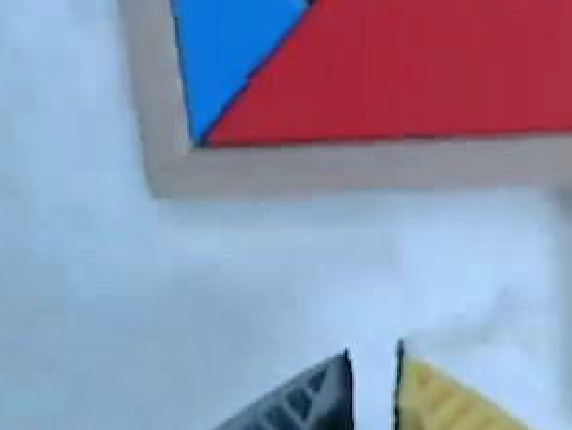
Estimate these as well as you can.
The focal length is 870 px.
closest between point <51, 70> and point <403, 155>: point <403, 155>
sensor-to-red triangle at <463, 24> distance: 15.5 centimeters
range point <193, 27> to the red triangle at <463, 24>: 5.1 centimeters
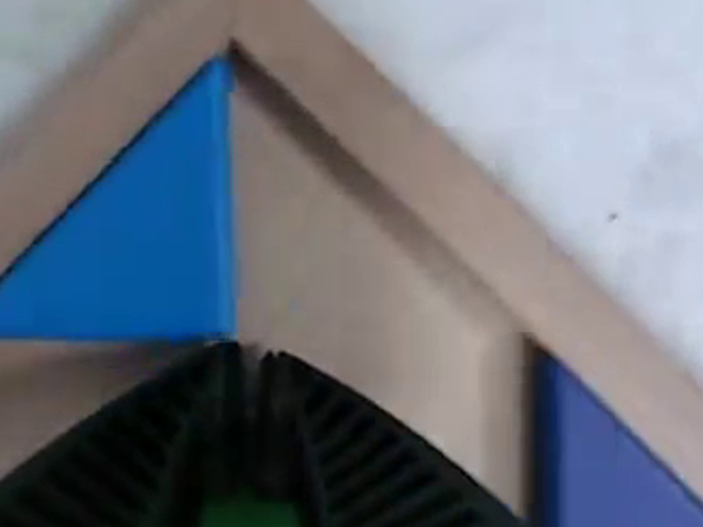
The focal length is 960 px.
closest between point <3, 525> and the wooden tray at <487, 243>: point <3, 525>
sensor-to-point <243, 110> distance: 12.1 centimeters
range point <584, 125> to the wooden tray at <487, 243>: 2.2 centimeters
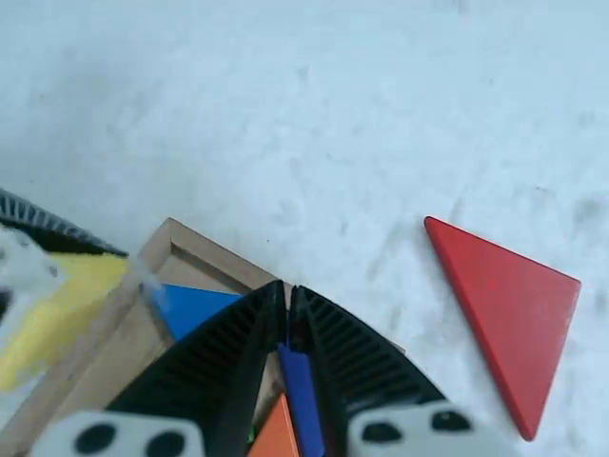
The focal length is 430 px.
closest between the counter at <286, 95> and the red triangle at <500, 300>: the red triangle
sensor-to-point <174, 288> distance: 19.1 centimeters
range point <443, 164> to point <174, 288>: 14.5 centimeters
